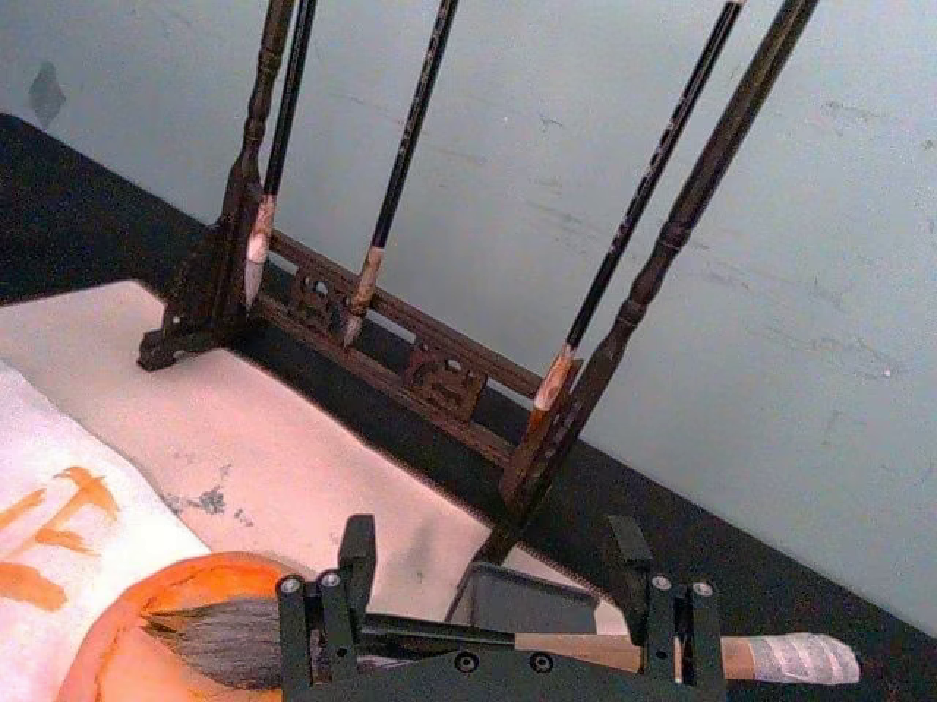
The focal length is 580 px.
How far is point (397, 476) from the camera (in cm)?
36.7
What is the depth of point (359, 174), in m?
0.520
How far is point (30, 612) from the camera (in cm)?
22.5
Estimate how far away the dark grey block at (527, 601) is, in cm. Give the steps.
True size ≈ 6.2 cm
Endpoints: (459, 592), (595, 611)
Size in the image = √((595 - 459)² + (611 - 592)²) = 137 px
Depth = focal length · true size / size in the image = 580 · 6.2 / 137 = 26.2 cm
